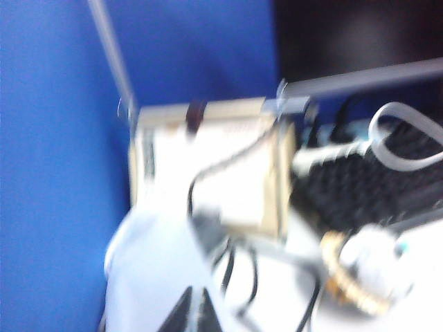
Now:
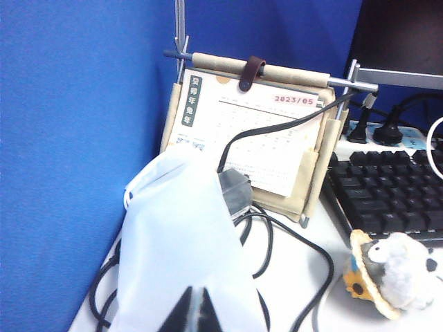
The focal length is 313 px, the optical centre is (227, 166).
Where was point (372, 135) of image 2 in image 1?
[329, 136]
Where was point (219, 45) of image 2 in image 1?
[167, 91]
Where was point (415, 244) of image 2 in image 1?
[380, 235]
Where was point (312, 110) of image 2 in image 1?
[257, 135]
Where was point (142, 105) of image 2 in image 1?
[102, 168]
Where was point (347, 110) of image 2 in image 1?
[291, 124]
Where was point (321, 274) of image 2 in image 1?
[308, 287]
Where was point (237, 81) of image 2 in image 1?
[185, 123]
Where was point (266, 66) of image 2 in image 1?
[207, 104]
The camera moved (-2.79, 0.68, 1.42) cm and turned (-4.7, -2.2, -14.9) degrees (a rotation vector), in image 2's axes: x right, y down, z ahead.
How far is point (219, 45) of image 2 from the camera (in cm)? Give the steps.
In image 1: (167, 91)
Lens distortion: small
Without the rotation = (167, 91) rotated by (4.7, 2.2, 14.9) degrees = (203, 52)
Disparity in x = 203 - 219 = -16 px
Pixels from centre = 203 - 227 = -24 px
Depth = (focal length × move right - pixels from centre × move ahead) / disparity = (313 × (-2.79) - (-24) × 1.42) / (-16) = (-873.27 - (-34.08)) / (-16) = -839.19 / (-16) = 52.4 cm
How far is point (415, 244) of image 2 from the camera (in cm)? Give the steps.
In image 1: (380, 235)
Lens distortion: small
Without the rotation = (380, 235) rotated by (4.7, 2.2, 14.9) degrees = (372, 248)
Disparity in x = 372 - 415 = -43 px
Pixels from centre = 372 - 227 = 145 px
Depth = (focal length × move right - pixels from centre × move ahead) / disparity = (313 × (-2.79) - 145 × 1.42) / (-43) = (-873.27 - 205.9) / (-43) = -1079.17 / (-43) = 25.1 cm
